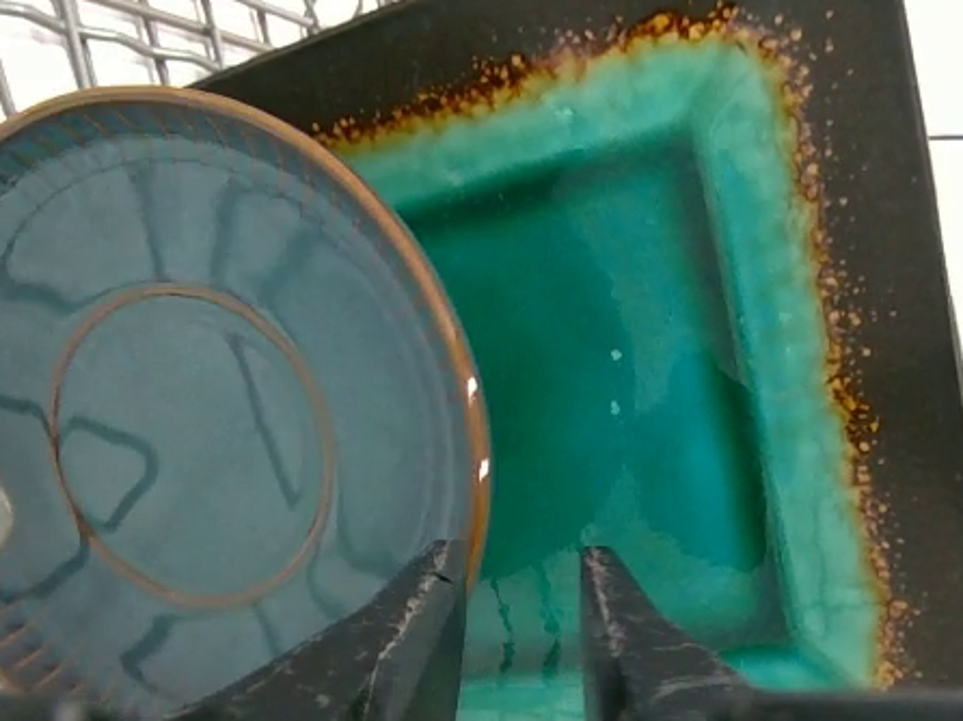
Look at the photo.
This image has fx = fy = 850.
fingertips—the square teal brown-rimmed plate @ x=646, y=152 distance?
The distance separating the square teal brown-rimmed plate from the fingertips is 95 mm.
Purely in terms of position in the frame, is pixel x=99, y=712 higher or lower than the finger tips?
In the frame, pixel x=99, y=712 appears lower than the finger tips.
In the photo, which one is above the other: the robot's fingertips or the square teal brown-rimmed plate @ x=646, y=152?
In the photo, the square teal brown-rimmed plate @ x=646, y=152 is above the robot's fingertips.
